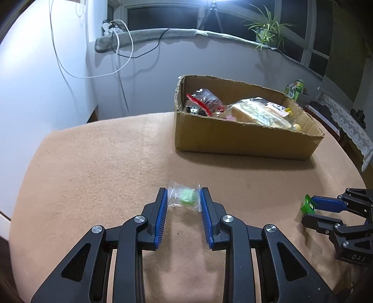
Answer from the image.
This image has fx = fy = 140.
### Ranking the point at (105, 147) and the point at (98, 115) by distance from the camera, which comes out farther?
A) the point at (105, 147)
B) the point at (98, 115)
B

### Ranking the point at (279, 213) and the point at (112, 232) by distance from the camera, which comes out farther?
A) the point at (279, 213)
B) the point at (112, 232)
A

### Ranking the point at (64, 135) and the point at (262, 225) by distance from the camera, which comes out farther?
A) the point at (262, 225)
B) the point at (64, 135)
B

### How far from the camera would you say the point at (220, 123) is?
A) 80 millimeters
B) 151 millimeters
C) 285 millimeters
B

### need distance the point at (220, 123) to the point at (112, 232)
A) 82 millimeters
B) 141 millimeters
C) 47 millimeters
B

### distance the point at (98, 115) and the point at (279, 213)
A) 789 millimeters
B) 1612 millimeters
A

